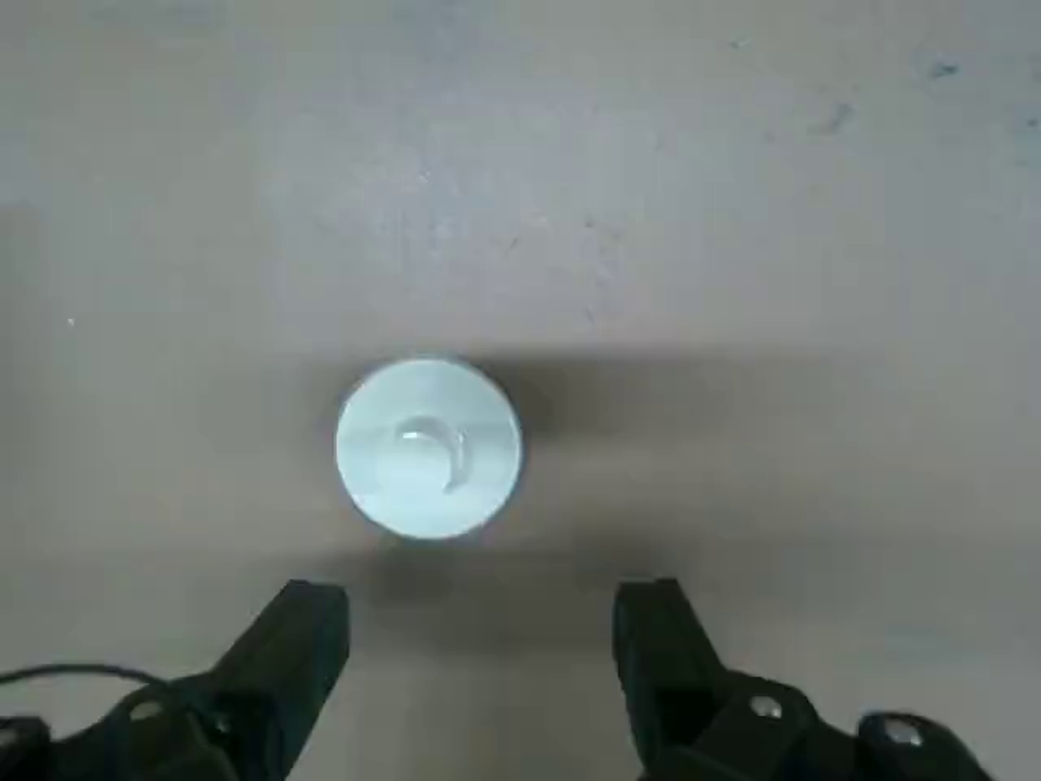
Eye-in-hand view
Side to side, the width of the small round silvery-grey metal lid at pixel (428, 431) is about 6.0 cm.
